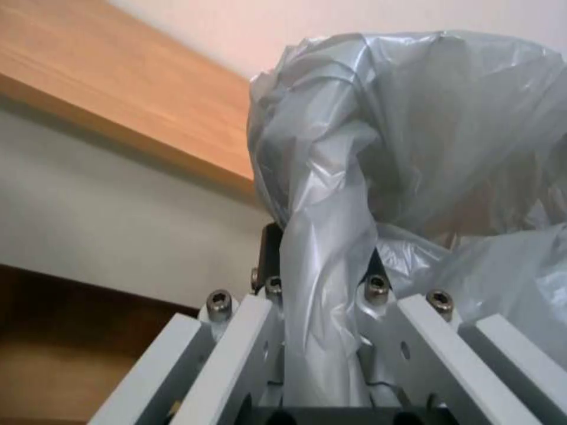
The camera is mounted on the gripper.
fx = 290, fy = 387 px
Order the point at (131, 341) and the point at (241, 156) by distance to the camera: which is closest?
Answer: point at (241, 156)
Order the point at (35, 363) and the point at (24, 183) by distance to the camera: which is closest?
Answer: point at (24, 183)
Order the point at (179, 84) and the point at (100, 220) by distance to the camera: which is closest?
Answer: point at (100, 220)
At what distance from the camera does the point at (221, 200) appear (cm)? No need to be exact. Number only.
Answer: 29
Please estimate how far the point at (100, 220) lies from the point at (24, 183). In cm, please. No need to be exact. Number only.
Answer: 6
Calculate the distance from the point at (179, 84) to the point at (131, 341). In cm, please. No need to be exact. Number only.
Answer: 39
